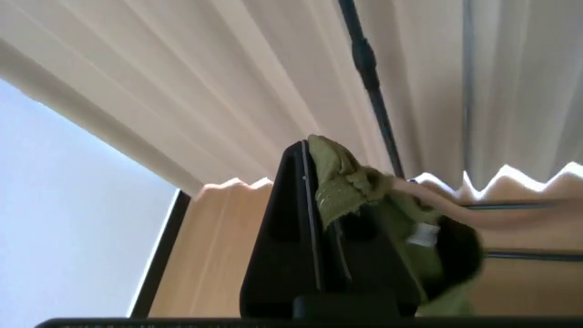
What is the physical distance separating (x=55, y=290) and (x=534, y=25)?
69.76 inches

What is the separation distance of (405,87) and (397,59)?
0.103m

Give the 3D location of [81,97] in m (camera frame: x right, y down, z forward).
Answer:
(-0.799, -0.248, 1.124)

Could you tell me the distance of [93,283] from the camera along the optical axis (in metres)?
1.301

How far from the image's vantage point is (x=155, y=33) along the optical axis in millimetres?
770

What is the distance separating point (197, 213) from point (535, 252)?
1.519 meters

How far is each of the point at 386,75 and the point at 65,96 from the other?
44.14 inches

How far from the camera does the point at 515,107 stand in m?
0.781

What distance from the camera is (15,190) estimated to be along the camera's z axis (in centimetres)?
110.9

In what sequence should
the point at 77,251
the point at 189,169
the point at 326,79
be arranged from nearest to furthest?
the point at 326,79, the point at 77,251, the point at 189,169

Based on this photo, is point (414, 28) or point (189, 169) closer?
point (414, 28)

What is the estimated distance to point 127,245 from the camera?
1430 millimetres

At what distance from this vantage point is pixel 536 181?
1.006 meters

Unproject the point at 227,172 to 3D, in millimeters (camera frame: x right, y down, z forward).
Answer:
(-317, 52, 1494)

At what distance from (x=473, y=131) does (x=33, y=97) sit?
1461 mm

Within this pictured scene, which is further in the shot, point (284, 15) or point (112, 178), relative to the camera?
point (112, 178)

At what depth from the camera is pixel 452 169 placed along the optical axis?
1035 millimetres

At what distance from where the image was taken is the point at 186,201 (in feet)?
5.760

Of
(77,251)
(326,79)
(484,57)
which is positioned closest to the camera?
(484,57)

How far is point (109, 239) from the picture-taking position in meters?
1.363

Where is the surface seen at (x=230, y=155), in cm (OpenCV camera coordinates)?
(-26.7, -3.1, 131.5)

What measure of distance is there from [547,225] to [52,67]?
1.711 m
